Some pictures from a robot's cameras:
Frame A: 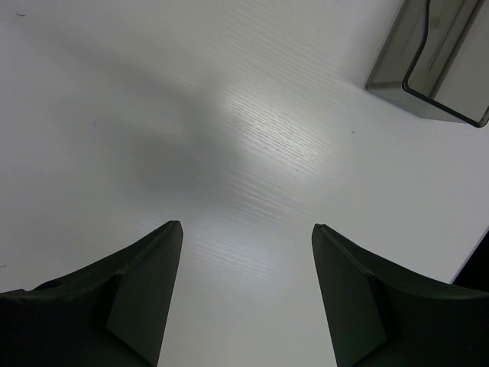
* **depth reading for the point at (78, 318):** 6.1 centimetres
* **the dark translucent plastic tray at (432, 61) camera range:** 27.5 centimetres
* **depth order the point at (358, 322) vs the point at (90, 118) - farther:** the point at (90, 118)
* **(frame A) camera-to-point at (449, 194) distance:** 31.8 centimetres
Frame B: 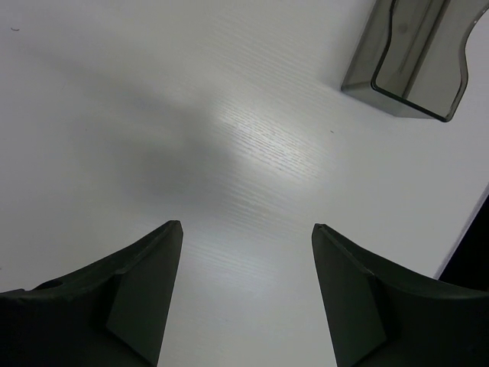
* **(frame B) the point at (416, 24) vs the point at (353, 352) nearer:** the point at (353, 352)
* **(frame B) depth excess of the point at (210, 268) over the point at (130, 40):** 5.9 centimetres
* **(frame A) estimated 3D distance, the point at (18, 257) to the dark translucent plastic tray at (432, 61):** 41.9 centimetres
